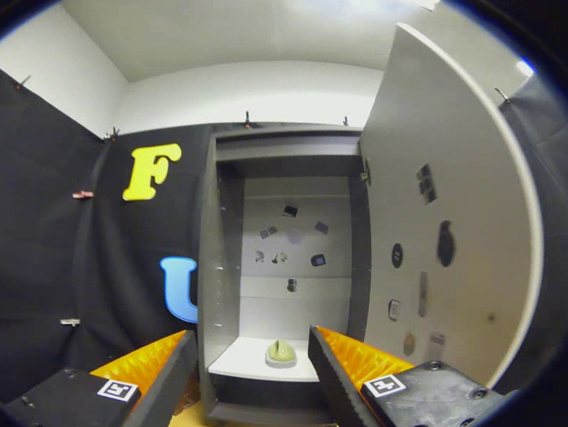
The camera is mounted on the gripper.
Query: closest to cam between the spot at pixel x=221, y=144 and the spot at pixel x=163, y=283?
Result: spot at pixel x=221, y=144
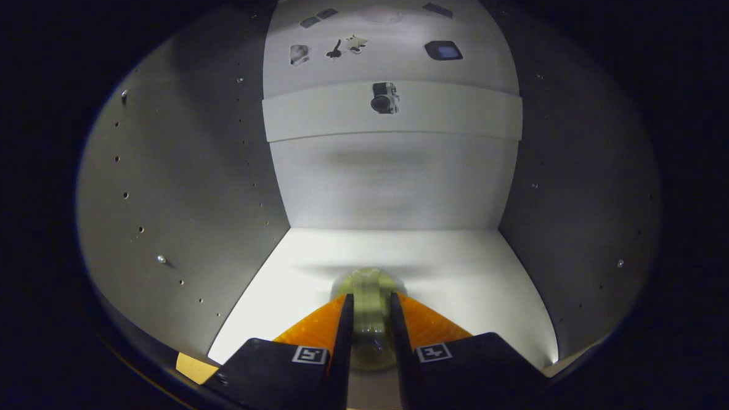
Query: closest to cam between the white floor near x=466, y=277 and the white back wall near x=392, y=184?
Result: white floor
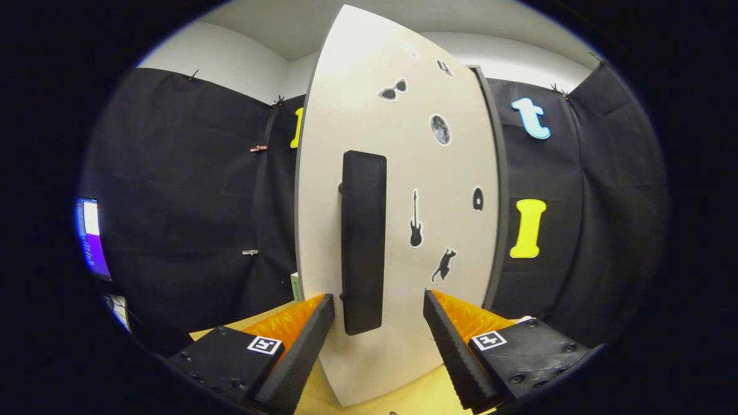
Query: closest to cam between the spot at pixel x=232, y=277 and the spot at pixel x=203, y=214?
Result: spot at pixel x=203, y=214
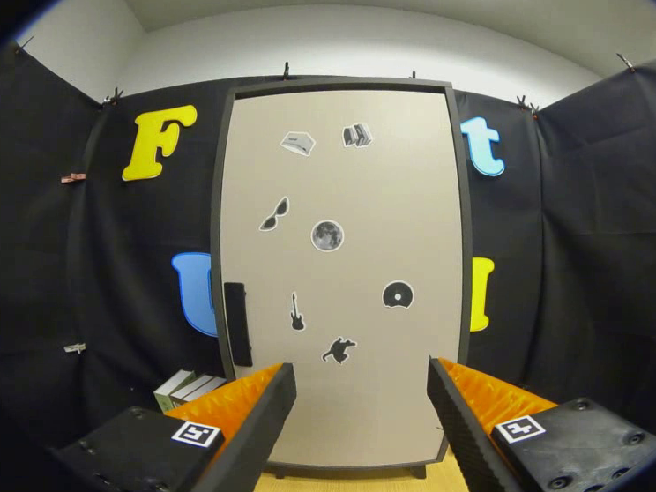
Query: closest to cam between the spot at pixel x=163, y=372 and the cabinet near x=340, y=273?
Result: cabinet near x=340, y=273
